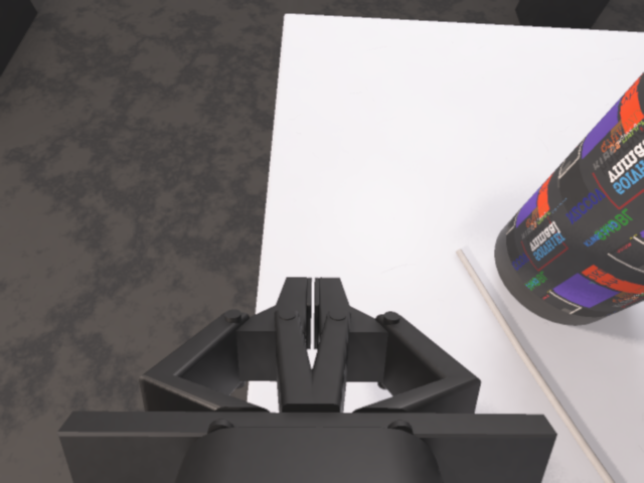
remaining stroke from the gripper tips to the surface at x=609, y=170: 14 mm.
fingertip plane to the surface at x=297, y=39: 218 mm.
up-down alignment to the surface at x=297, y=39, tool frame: Up 102 mm.
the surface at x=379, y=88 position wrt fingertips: Right 47 mm, up 68 mm, forward 180 mm.
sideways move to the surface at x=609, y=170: Right 105 mm.
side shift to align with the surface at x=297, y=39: Left 13 mm.
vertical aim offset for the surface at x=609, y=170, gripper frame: Up 43 mm.
